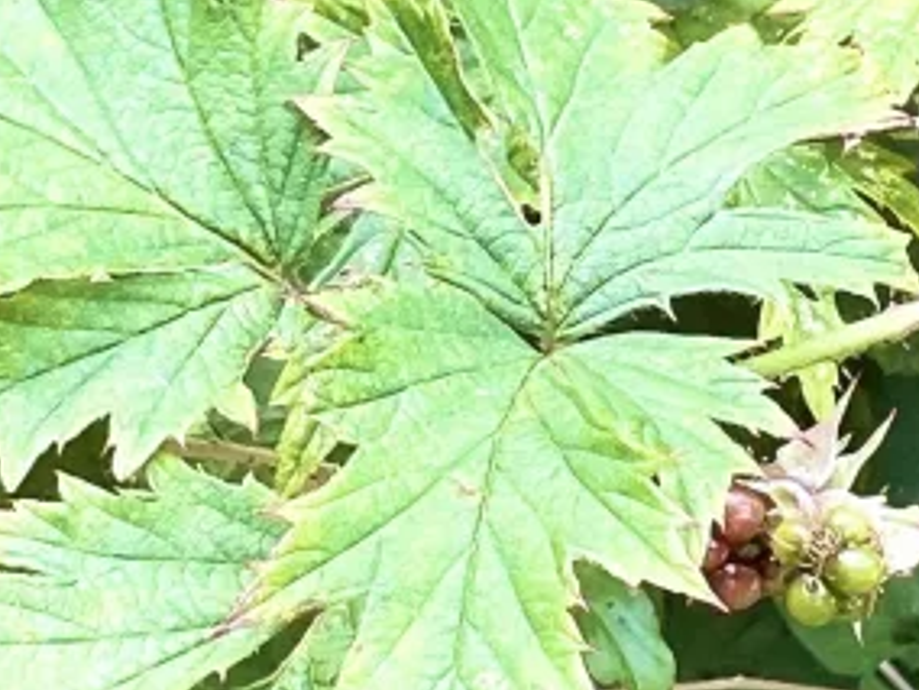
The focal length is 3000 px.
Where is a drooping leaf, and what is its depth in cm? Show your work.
Position in the image: (584, 140)
Edges: (370, 43), (888, 276)
Apparent size = √((888 − 370)² + (276 − 43)²) = 568 px
Actual size ≈ 3.6 cm
Distance from the camera = focal length × actual size ÷ apparent size = 3000 × 3.6 ÷ 568 = 19.0 cm
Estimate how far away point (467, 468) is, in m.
0.179
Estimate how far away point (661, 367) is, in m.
0.182
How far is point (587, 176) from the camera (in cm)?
19.0
